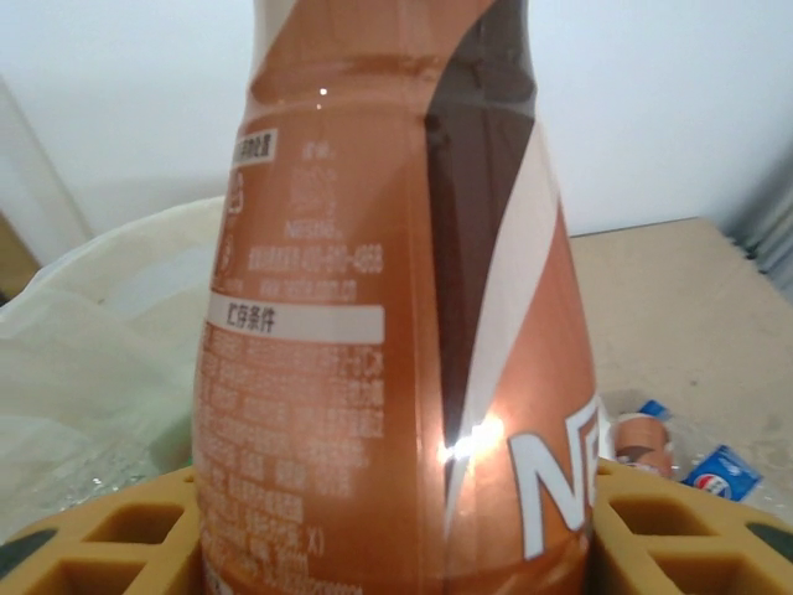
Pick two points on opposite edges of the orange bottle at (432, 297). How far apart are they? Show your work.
True size ≈ 5.0 cm
Opposite edges: (211, 297), (579, 297)
Size in the image = 579 - 211 = 368 px
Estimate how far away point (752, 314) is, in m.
0.639
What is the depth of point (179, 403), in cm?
32.1
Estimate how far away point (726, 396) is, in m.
0.557
